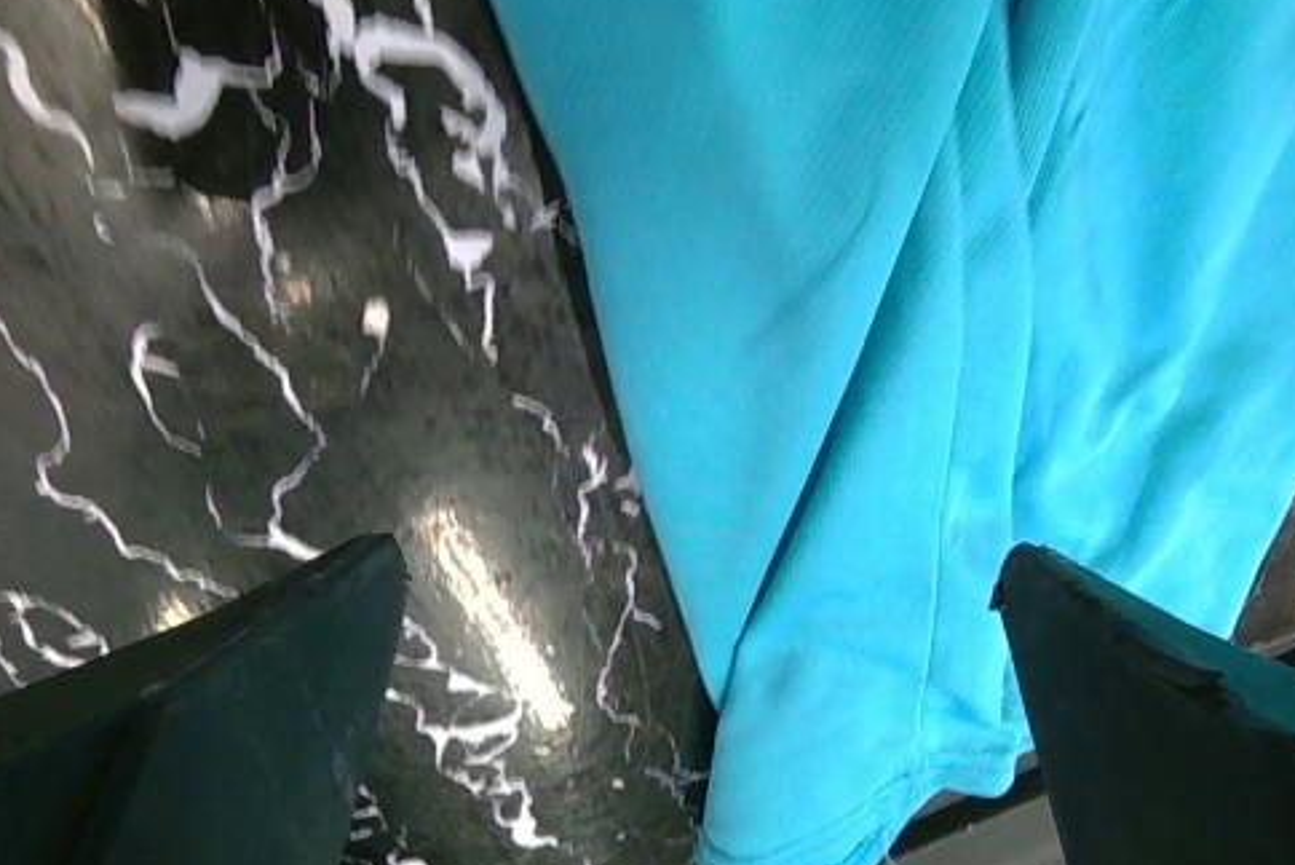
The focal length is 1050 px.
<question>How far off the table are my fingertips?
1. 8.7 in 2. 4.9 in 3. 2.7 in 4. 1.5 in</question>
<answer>3. 2.7 in</answer>
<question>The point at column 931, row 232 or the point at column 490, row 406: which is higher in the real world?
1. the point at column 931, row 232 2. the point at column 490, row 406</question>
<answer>1. the point at column 931, row 232</answer>
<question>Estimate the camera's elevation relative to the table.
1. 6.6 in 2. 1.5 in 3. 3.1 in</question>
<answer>1. 6.6 in</answer>
